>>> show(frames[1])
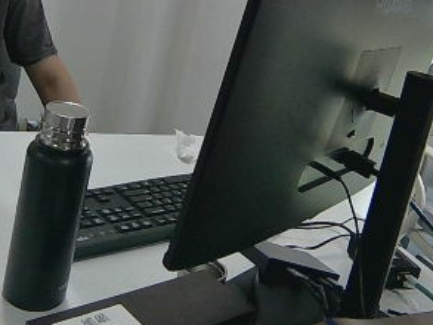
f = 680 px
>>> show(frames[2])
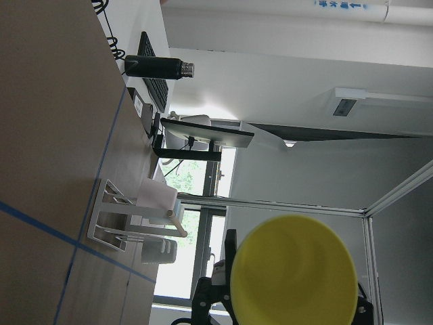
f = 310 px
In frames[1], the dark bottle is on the left.
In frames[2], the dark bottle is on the left.
